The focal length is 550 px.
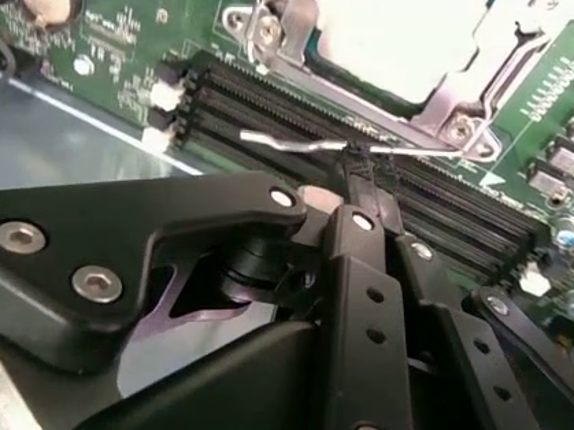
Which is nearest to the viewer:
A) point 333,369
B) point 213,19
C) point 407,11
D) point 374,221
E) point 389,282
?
point 333,369

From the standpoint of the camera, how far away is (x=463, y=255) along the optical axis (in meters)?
0.210

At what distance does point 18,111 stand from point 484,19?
0.171 metres

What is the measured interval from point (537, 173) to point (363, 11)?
76mm

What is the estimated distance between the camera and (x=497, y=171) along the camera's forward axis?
186 millimetres

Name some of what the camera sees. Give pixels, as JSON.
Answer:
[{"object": "thin wire locking lever", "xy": [284, 144]}]

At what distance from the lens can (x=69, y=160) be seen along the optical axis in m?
0.205

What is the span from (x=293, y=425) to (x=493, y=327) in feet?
0.193

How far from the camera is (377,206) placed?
13.6cm

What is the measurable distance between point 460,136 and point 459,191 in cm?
2.5

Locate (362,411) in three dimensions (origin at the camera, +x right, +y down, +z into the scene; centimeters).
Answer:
(0.9, 2.4, 6.6)

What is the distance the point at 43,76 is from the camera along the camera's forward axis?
0.226m

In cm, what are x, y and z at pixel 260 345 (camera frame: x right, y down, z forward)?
(-0.4, 1.9, 8.0)

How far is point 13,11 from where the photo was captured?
8.24 inches

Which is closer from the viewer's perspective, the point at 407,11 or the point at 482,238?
the point at 407,11

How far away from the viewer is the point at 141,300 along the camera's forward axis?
74mm

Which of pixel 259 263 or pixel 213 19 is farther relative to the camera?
pixel 213 19

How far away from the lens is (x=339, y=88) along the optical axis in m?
0.182
